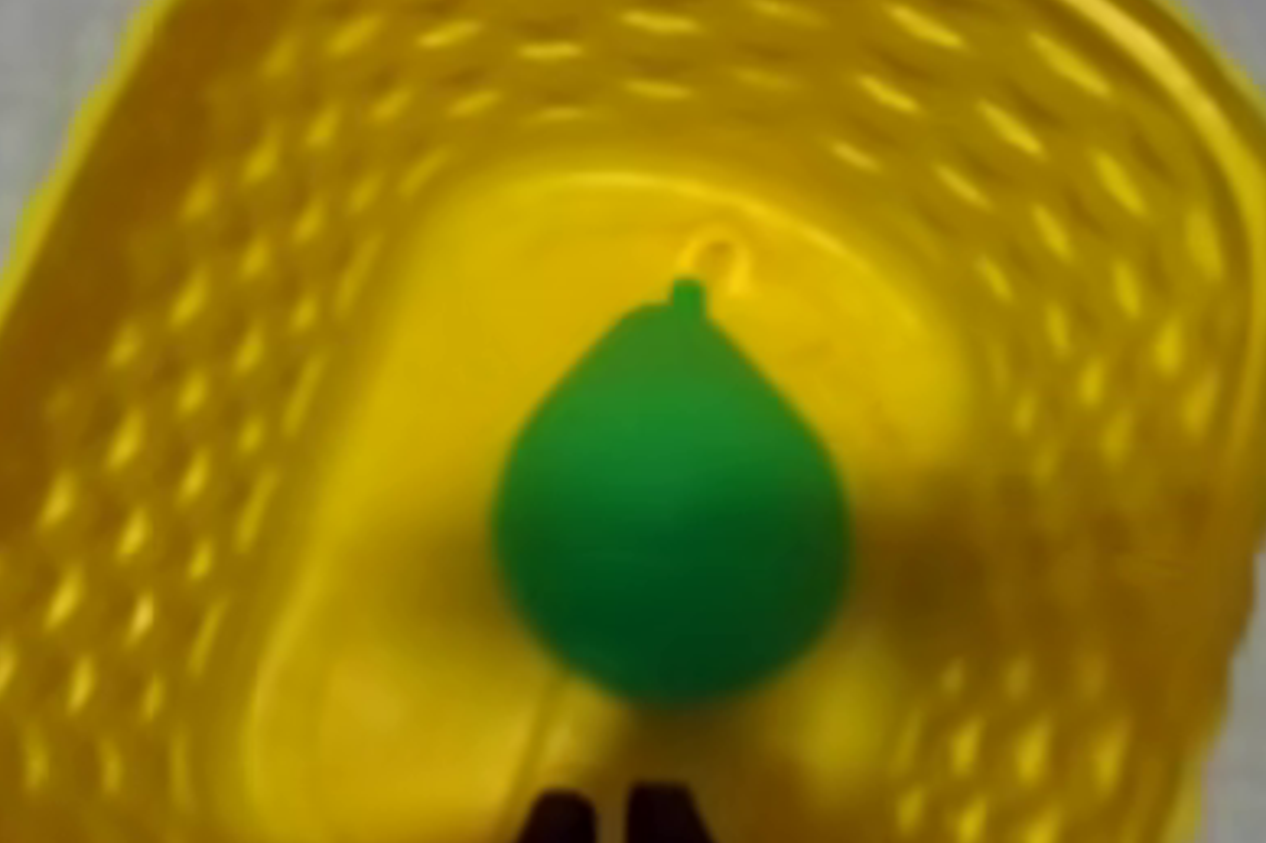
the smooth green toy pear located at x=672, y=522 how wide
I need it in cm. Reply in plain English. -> For the smooth green toy pear located at x=672, y=522, the width is 7.0 cm.
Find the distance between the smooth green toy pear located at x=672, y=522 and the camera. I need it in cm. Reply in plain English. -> From where the picture was taken, the smooth green toy pear located at x=672, y=522 is about 25.3 cm away.
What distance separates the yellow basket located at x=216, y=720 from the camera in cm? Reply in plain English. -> Seen from the camera, the yellow basket located at x=216, y=720 lies at a depth of 23.0 cm.
